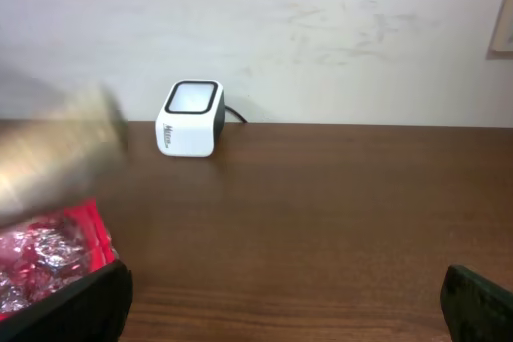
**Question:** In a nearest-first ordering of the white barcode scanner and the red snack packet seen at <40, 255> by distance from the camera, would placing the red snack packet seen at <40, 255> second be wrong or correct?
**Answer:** Wrong

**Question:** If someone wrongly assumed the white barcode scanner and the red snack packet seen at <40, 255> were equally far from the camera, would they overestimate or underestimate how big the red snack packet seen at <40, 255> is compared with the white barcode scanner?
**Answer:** Overestimate

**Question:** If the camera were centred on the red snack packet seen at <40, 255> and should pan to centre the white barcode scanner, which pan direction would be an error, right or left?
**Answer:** Left

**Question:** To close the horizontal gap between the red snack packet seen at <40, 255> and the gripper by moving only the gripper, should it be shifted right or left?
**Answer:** Left

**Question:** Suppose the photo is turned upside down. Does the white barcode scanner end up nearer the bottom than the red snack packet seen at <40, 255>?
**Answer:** Yes

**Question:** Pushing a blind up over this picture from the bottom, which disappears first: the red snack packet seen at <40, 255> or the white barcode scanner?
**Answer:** The red snack packet

